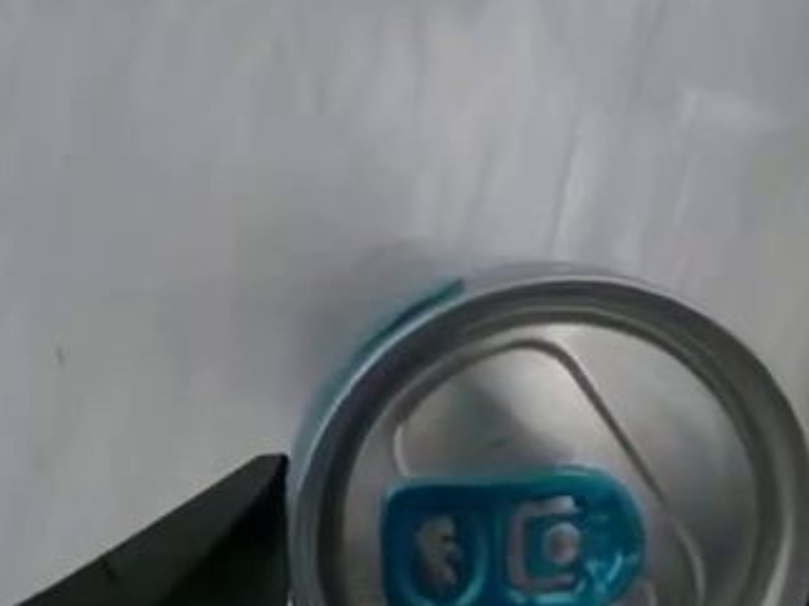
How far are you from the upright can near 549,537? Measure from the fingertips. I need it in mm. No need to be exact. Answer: 26 mm
